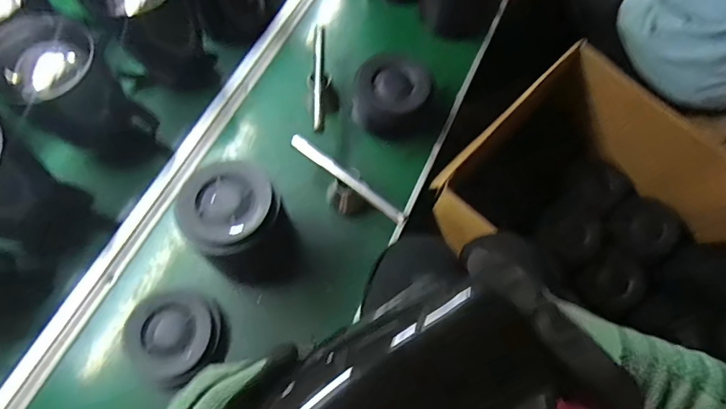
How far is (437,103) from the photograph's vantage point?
761mm

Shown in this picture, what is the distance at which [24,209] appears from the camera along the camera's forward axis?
560 millimetres

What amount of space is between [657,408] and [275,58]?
750 mm

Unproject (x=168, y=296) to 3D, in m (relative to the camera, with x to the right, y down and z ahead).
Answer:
(-0.262, 0.124, 0.583)

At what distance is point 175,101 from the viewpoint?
0.756 m

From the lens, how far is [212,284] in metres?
0.595

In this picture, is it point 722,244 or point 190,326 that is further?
point 722,244

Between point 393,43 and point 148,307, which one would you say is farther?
point 393,43

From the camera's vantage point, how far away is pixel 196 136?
696 millimetres

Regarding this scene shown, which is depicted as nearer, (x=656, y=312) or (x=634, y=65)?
(x=656, y=312)

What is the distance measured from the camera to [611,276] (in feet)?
2.657

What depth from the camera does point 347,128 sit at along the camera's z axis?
716mm

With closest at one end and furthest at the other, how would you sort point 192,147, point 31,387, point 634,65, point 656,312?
point 31,387, point 192,147, point 656,312, point 634,65

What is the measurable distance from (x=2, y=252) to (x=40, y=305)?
0.094 m

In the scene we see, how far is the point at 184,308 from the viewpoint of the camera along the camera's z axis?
0.583 meters

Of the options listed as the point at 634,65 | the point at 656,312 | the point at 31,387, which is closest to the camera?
the point at 31,387

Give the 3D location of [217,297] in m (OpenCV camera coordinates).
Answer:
(-0.201, 0.128, 0.597)

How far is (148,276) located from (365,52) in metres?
0.524

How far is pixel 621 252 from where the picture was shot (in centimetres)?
82.4

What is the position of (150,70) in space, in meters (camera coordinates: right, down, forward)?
(-0.345, -0.219, 0.703)

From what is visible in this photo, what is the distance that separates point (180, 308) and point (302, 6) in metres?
0.594

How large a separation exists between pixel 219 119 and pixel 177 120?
0.331 ft

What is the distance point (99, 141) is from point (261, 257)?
29.4cm
